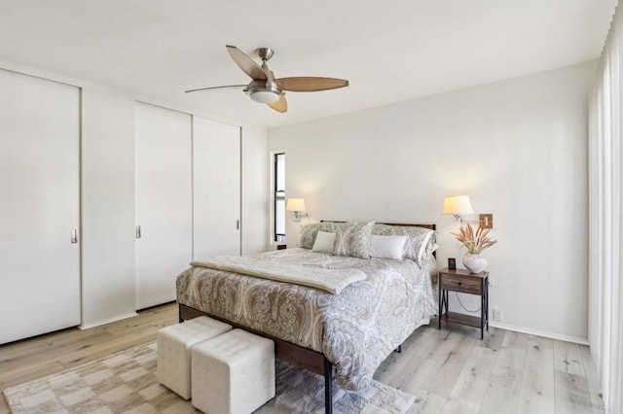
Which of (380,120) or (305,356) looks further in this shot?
(380,120)

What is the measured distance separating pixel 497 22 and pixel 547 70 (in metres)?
1.28

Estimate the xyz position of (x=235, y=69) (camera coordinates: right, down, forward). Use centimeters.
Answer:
(-78, -140, 312)

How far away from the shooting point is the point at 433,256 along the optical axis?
3.75 m

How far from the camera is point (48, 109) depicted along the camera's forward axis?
3250mm

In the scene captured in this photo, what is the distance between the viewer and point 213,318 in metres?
2.62

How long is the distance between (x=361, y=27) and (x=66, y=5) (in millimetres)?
2106

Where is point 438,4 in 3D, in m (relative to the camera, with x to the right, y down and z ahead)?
(0.87, -1.39, 2.11)

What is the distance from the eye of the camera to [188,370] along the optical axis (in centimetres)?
212

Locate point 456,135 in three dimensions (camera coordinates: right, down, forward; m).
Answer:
(1.73, -0.86, 3.68)

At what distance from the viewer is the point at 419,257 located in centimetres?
333

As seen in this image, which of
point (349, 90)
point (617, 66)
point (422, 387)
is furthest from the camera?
point (349, 90)

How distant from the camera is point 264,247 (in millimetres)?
5691

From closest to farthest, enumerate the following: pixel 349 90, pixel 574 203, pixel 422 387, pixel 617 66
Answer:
pixel 617 66 → pixel 422 387 → pixel 574 203 → pixel 349 90

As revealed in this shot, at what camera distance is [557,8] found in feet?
7.07

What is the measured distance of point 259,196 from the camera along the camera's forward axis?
5.54m

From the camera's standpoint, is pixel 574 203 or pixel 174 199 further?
pixel 174 199

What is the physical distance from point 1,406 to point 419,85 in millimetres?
4613

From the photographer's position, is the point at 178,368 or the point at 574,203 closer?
the point at 178,368

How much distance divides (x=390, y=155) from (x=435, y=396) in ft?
9.41

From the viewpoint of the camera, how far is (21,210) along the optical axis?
310cm

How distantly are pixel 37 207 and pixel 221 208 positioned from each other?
223 cm

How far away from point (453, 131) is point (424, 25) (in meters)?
1.65
